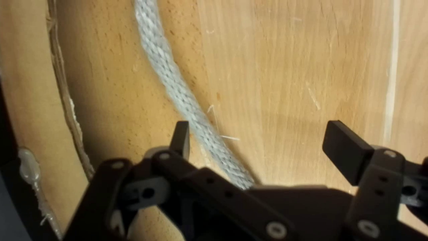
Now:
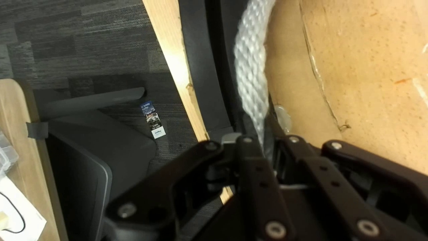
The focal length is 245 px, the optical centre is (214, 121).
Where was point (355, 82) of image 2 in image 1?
[150, 124]
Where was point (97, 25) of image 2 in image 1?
out of view
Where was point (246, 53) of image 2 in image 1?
out of view
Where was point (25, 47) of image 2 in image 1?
out of view
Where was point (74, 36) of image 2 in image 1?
out of view
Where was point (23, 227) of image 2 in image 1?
out of view
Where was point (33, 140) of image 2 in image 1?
out of view
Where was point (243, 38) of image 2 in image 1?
out of view
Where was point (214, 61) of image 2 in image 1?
out of view
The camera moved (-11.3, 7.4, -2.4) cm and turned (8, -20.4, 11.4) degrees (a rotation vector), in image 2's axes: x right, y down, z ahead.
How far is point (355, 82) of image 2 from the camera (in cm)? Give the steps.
Same point in image 1: (150, 124)
Lens distortion: small
Without the rotation = (150, 124) rotated by (-8, 20.4, -11.4) degrees = (243, 162)
Parallax in x = 243 - 355 = -112 px
Pixels from centre = 243 - 214 = 29 px
Depth = (focal length * move right - pixels from centre * move ahead) / parallax = (245 * (-11.3) - 29 * (-2.4)) / (-112) = (-2768.5 - (-69.6)) / (-112) = -2698.9 / (-112) = 24.1 cm
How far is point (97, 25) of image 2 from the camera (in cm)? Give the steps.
Same point in image 1: out of view, so can't triangulate
Estimated depth ≈ 133.3 cm
